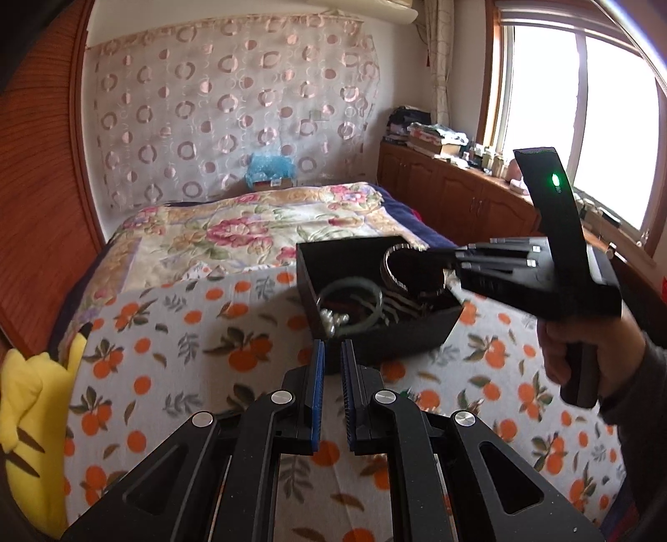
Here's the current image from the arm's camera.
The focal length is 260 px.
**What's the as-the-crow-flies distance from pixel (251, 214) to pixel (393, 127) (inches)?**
62.2in

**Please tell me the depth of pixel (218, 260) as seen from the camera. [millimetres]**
814mm

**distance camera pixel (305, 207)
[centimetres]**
121.3cm

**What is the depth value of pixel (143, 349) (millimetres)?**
206mm

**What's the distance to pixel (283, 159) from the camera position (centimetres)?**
179.1cm

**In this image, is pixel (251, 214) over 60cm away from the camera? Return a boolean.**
True

